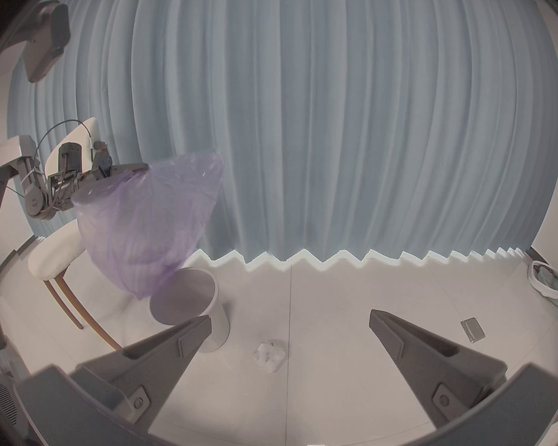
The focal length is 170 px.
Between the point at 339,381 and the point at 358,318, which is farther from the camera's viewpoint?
the point at 358,318

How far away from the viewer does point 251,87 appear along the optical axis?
526 mm

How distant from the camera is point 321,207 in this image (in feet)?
2.273

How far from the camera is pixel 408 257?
2.447 ft

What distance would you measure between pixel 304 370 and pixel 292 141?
75.4cm

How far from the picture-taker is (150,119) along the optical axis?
56.1 cm

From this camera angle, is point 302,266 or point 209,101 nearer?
point 209,101

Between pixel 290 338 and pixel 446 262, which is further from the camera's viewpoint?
pixel 446 262

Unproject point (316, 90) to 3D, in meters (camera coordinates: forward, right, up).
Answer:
(0.501, 0.122, 0.458)

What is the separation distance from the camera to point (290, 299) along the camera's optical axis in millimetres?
651

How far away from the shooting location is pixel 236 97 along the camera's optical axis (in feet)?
1.696

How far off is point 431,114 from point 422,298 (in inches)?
28.67

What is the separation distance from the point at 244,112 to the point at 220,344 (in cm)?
81.8

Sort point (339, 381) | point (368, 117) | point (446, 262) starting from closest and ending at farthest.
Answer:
point (339, 381) < point (368, 117) < point (446, 262)

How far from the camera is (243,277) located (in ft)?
2.552

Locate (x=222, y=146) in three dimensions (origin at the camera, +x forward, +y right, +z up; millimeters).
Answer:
(622, -217, 292)

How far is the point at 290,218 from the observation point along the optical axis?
0.732 m

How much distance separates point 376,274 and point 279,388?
0.603 metres

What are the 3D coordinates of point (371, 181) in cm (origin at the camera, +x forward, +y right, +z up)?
(59.9, 35.0, 16.2)

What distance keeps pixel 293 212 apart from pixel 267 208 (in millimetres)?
122

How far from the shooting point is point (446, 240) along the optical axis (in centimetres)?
65.0

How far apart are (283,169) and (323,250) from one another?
408mm

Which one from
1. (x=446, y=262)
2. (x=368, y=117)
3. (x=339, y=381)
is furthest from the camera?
(x=446, y=262)
